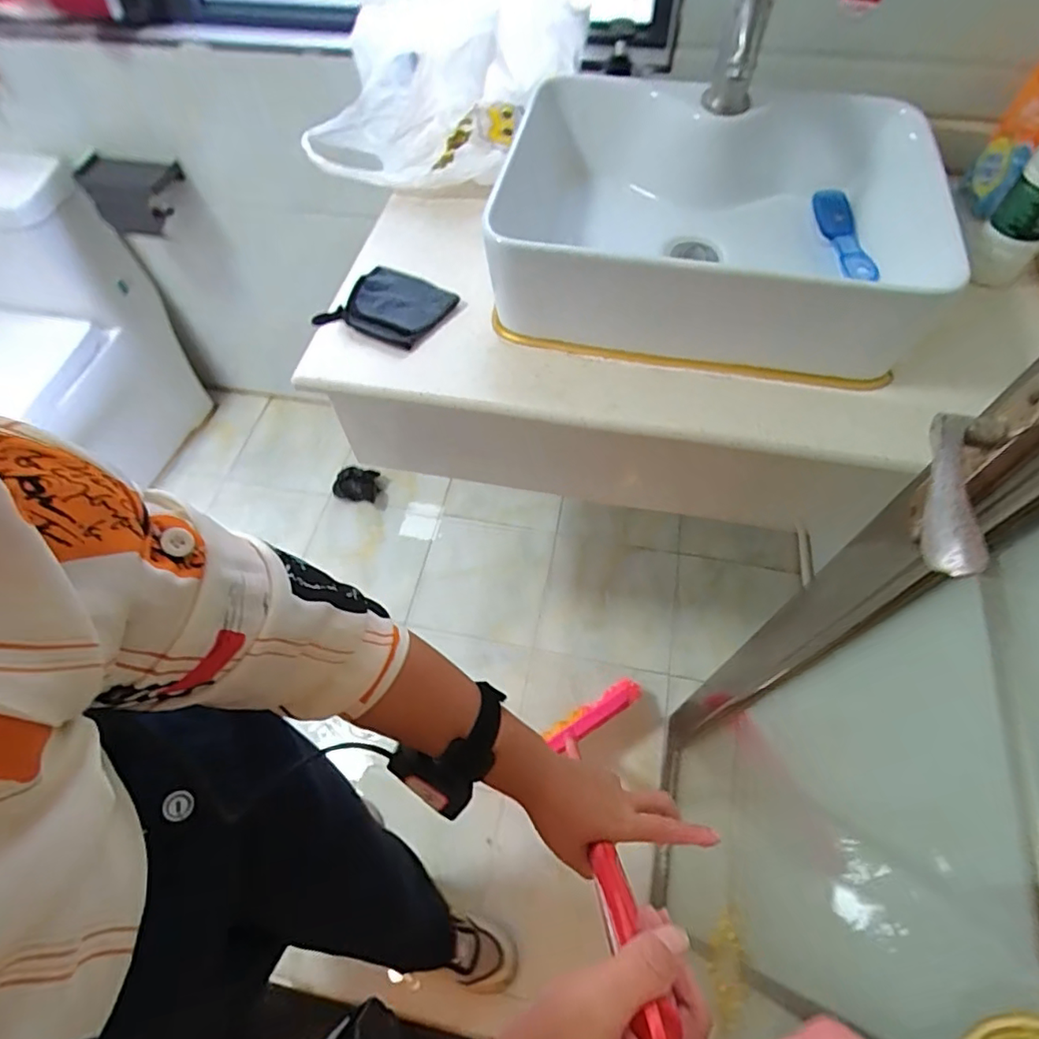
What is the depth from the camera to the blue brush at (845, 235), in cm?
70.6
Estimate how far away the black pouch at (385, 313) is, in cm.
70.5
